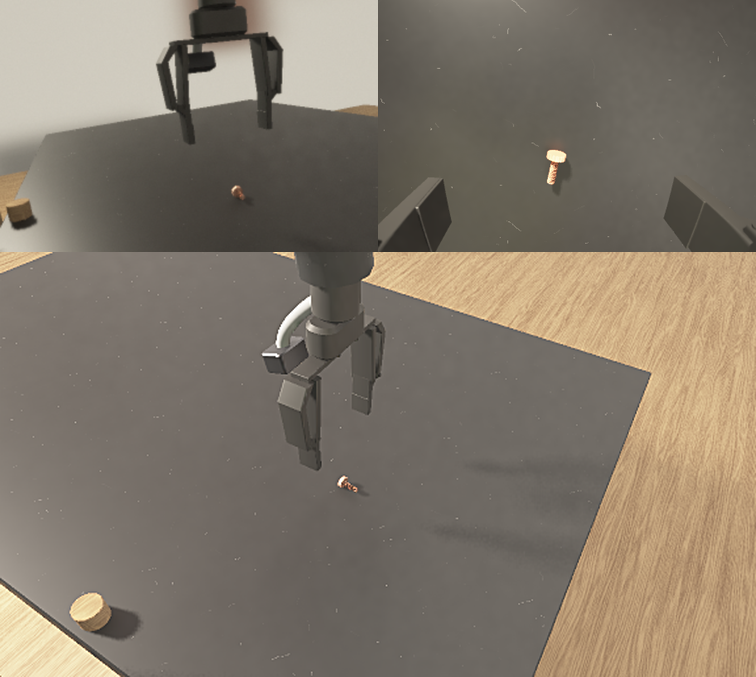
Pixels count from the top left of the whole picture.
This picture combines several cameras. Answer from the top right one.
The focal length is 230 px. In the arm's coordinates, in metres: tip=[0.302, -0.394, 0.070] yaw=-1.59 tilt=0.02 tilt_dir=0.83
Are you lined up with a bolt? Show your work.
Bolt: at (556, 159)
Going straight down, the gripper lands at: (554, 146)
Error right in the picture ≈ 0.000 m
Error up in the picture ≈ -0.006 m
Picture right, in the arm's axes = (cos(yaw), sin(yaw)) = (cos(-1.59), sin(-1.59)) = (-0.019, -1.000)
Picture up, in the arm's axes = (-sin(yaw), cos(yaw)) = (1.000, -0.019)
Move = error right · picture right + error up · picture up = 0.000 · (-0.019, -1.000) + (-0.006) · (1.000, -0.019) = (-0.006, 0.000) m
New position = tip + move = (0.302, -0.394) + (-0.006, 0.000) = (0.296, -0.394) m
Length of the move = √((-0.006)² + 0.000²) = 0.006 m
Lined up (within 0.02 m)? 0.006 < 0.02, so yes
